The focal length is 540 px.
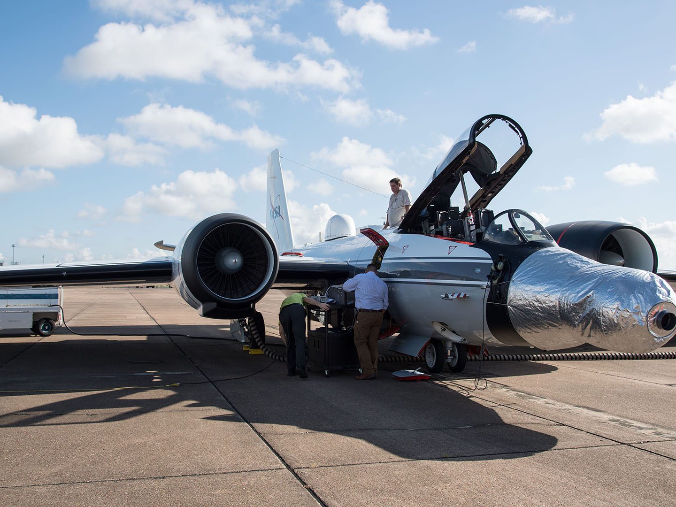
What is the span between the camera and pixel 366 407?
643 centimetres

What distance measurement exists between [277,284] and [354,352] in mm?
3291

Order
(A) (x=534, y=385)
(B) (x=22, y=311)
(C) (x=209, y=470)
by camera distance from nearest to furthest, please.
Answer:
(C) (x=209, y=470) → (A) (x=534, y=385) → (B) (x=22, y=311)

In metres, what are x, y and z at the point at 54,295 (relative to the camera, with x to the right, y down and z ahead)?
(-7.56, 1.12, 14.20)

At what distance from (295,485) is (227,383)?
13.4 feet

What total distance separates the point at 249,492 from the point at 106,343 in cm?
1044

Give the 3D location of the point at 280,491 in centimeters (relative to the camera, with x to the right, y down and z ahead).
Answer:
(-39, 163, 371)

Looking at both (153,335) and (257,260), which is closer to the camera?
(257,260)

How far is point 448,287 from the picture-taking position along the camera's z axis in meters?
7.60

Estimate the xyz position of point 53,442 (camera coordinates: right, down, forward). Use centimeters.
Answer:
(-251, 167, 470)

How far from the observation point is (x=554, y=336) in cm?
598

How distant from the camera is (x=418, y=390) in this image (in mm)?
7503

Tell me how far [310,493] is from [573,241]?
26.7 ft

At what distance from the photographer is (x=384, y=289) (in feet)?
27.6

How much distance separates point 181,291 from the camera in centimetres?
871

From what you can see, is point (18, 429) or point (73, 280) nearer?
point (18, 429)

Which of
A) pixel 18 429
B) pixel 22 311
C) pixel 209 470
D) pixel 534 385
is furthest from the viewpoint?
pixel 22 311

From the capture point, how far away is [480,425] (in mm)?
5768

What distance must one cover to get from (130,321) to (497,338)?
1639 cm

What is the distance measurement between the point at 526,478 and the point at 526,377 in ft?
16.3

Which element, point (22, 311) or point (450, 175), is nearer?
point (450, 175)

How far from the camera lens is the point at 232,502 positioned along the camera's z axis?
11.5 feet

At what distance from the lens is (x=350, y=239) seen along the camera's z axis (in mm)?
11889
